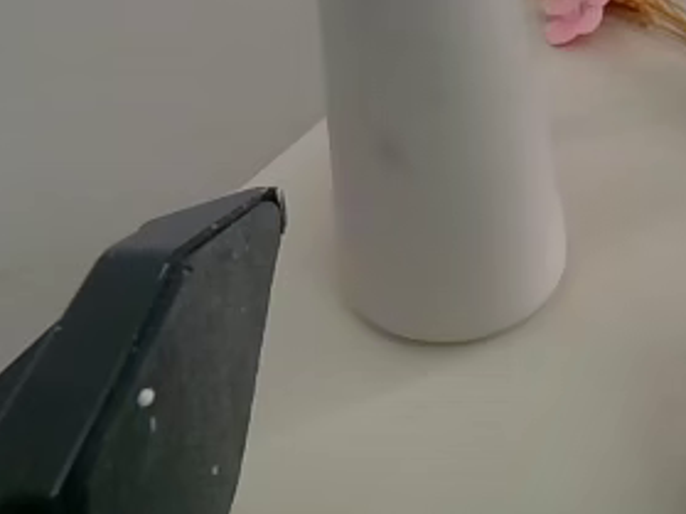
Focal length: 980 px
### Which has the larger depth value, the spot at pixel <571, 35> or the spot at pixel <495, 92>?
The spot at pixel <571, 35>

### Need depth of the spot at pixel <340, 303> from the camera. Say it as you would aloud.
Fourteen inches

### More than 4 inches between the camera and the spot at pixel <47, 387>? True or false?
False

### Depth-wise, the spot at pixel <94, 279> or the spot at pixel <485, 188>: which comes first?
The spot at pixel <94, 279>

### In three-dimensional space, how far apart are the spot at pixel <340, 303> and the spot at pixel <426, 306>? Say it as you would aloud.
Two inches

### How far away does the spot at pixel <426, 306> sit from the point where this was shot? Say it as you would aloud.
Thirteen inches

